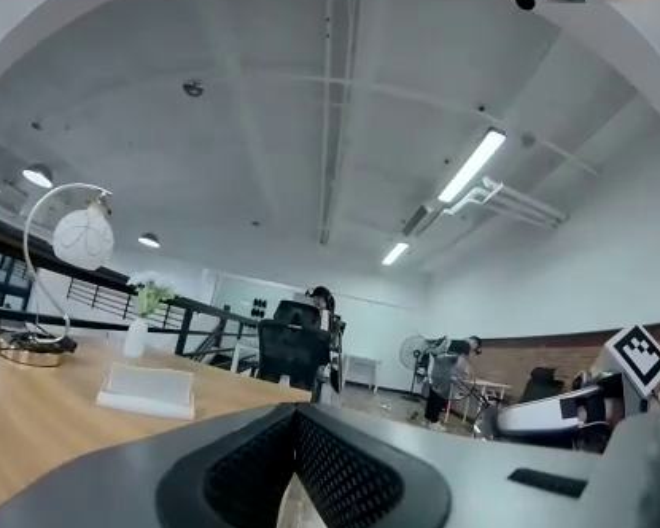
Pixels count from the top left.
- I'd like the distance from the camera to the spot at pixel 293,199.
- 4.404 m
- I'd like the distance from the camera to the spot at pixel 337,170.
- 3.481 m
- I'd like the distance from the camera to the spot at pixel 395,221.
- 4.694 m
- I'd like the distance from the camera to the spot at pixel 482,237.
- 4.189 m
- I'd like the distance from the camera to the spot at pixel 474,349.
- 2.988 m
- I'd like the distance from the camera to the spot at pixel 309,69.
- 2.113 m
